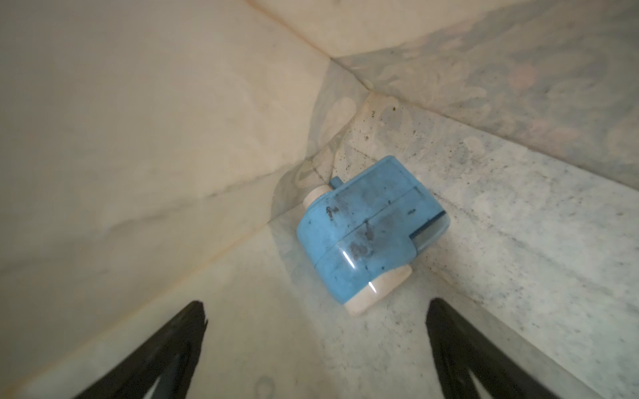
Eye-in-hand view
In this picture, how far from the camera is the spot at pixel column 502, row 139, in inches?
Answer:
6.0in from the camera.
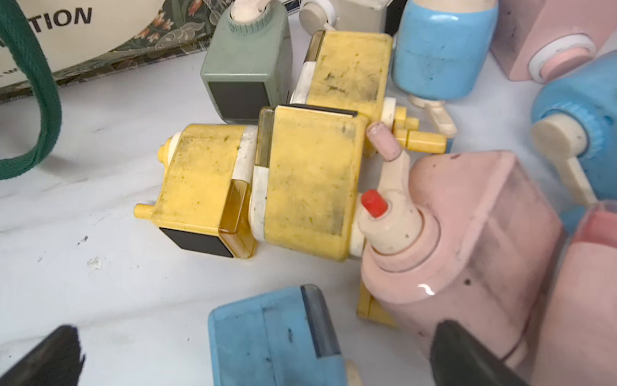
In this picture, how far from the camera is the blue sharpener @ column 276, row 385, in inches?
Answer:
6.3in from the camera.
